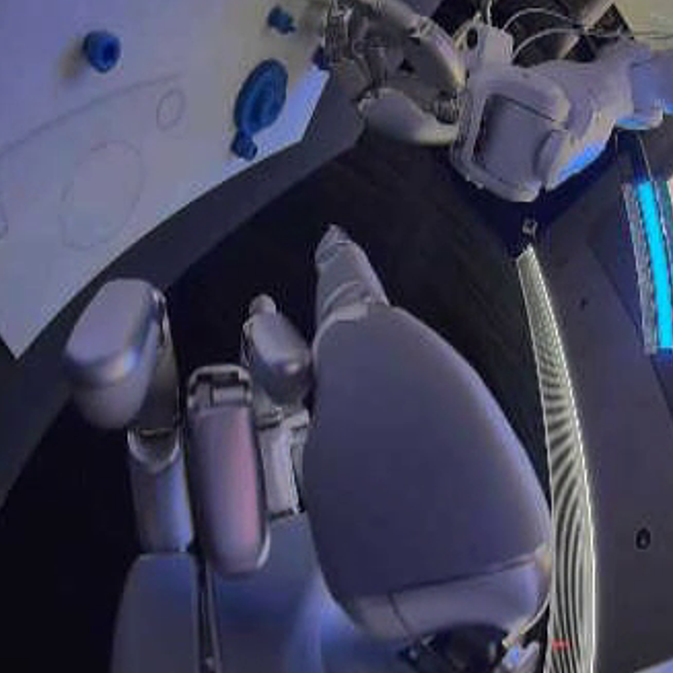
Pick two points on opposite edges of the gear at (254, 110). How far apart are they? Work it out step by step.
Real span ~ 7.8 cm
Edges: (234, 151), (279, 63)
Span in the image = sqrt((279 - 234)**2 + (151 - 63)**2) = 99 px
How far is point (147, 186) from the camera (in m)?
0.160
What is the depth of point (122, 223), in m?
0.156
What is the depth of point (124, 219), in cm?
15.5
